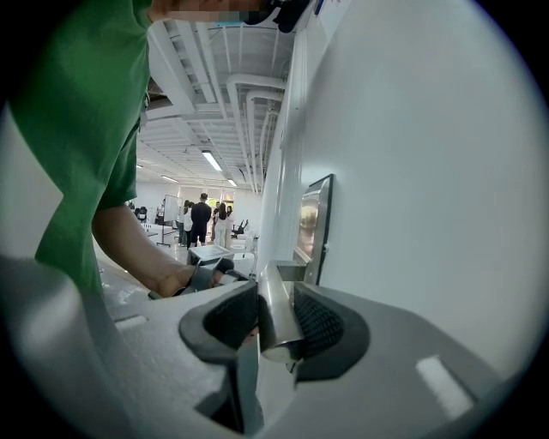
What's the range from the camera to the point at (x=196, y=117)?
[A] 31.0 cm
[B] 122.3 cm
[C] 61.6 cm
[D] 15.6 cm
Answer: [B] 122.3 cm
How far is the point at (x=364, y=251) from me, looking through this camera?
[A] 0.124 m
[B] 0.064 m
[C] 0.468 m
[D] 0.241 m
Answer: [A] 0.124 m
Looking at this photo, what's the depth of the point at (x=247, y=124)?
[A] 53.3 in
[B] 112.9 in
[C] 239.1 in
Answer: [A] 53.3 in
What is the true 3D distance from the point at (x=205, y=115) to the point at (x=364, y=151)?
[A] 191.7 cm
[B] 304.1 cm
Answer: [A] 191.7 cm
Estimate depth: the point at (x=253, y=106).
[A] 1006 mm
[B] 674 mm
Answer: [A] 1006 mm
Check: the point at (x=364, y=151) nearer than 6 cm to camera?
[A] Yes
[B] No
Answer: [B] No
